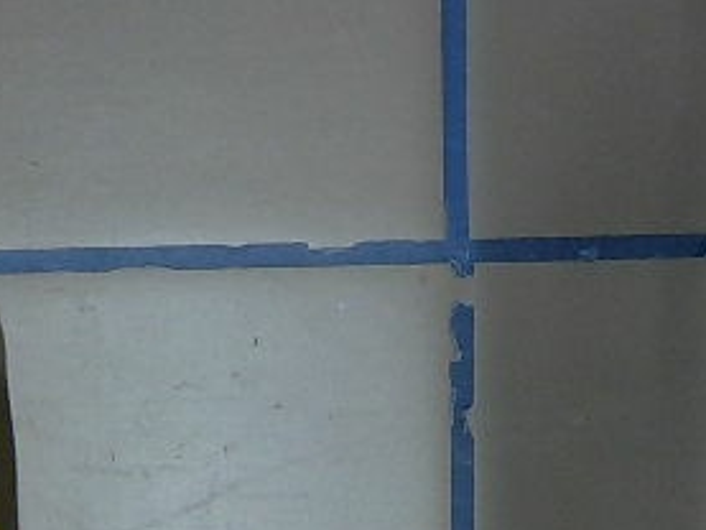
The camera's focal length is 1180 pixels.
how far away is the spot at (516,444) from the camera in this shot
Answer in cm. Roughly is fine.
49 centimetres
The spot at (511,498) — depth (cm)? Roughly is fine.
50 centimetres
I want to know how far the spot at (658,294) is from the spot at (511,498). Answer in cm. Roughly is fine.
11 centimetres
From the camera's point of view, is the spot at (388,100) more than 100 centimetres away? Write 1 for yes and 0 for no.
0
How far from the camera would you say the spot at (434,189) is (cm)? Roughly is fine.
48 centimetres
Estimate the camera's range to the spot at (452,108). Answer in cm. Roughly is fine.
48 centimetres
